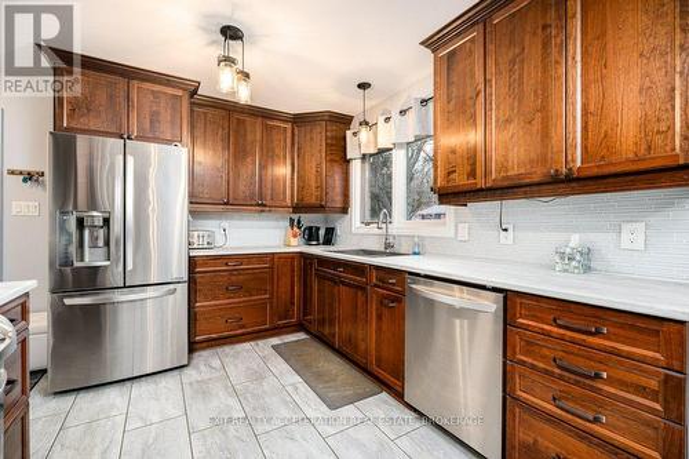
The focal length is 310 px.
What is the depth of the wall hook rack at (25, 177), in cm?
260.4
